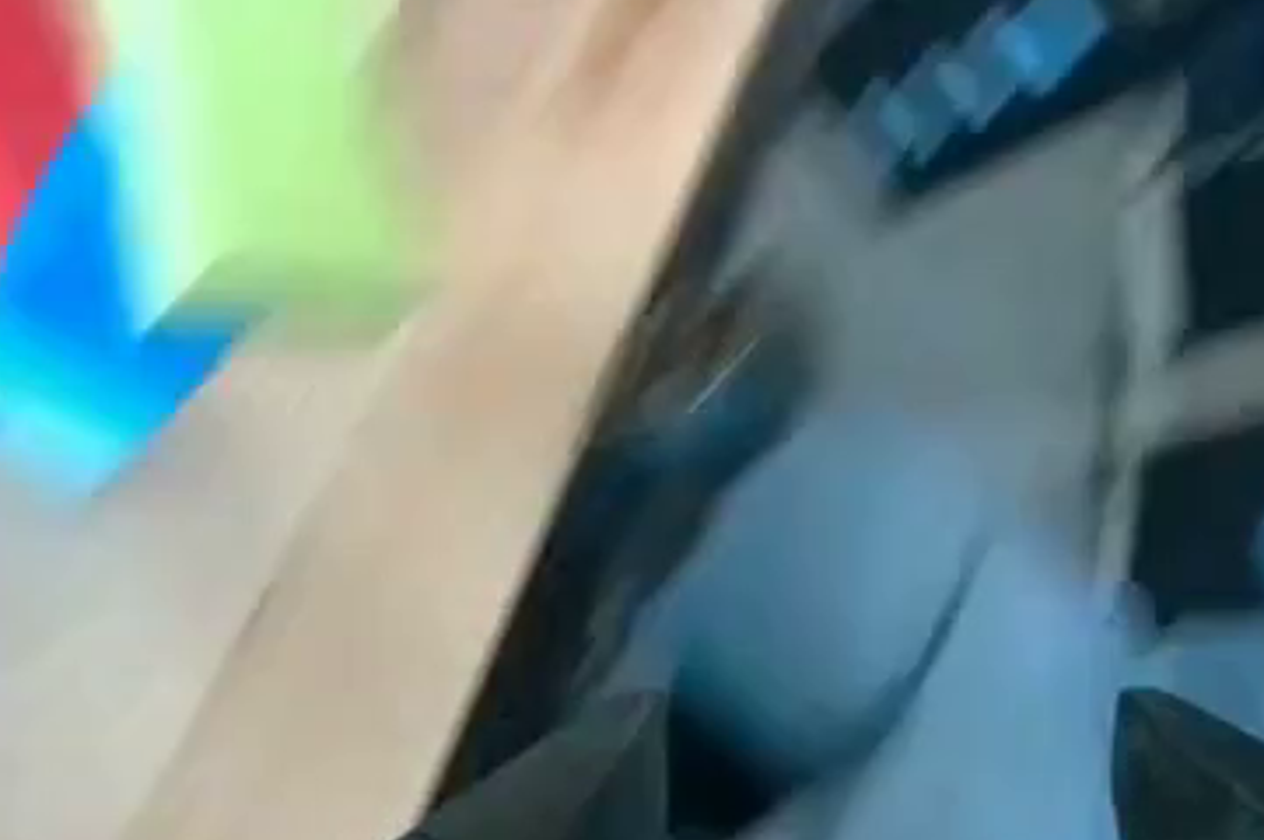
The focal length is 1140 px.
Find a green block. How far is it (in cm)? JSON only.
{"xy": [267, 225], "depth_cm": 13.6}
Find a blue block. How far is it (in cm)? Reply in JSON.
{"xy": [71, 383], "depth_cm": 18.4}
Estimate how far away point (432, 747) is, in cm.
25.3
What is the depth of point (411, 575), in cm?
25.7
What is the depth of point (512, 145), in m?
0.306
